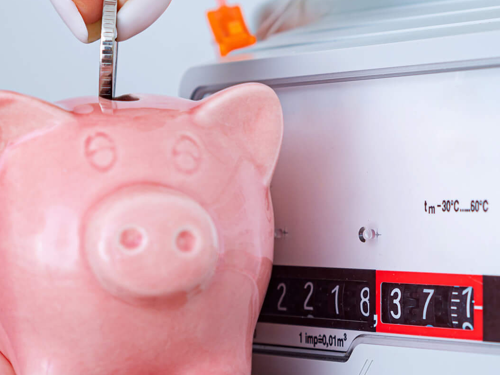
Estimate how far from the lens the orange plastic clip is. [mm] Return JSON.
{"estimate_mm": 295}

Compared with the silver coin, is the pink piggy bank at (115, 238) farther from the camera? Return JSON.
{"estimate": false}

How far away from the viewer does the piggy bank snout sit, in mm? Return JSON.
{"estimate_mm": 208}

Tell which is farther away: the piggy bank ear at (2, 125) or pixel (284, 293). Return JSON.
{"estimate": "pixel (284, 293)"}

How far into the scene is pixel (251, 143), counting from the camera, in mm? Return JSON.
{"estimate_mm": 236}

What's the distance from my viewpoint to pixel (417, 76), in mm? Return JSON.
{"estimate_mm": 241}

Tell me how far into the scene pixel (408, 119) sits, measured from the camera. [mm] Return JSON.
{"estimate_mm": 242}

